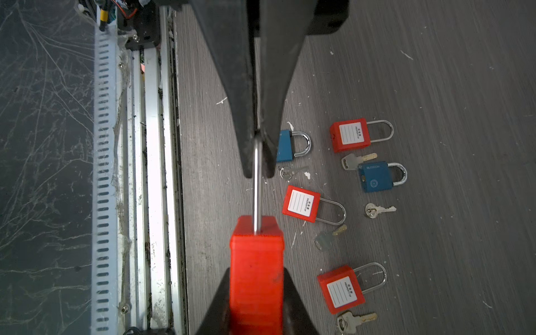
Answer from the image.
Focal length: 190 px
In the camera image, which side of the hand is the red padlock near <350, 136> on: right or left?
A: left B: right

B

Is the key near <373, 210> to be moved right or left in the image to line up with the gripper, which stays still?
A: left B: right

A

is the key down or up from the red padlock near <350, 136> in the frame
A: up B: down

B

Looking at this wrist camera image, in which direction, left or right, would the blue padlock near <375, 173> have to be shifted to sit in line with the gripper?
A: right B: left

B

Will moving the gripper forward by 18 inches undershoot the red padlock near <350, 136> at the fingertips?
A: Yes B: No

B

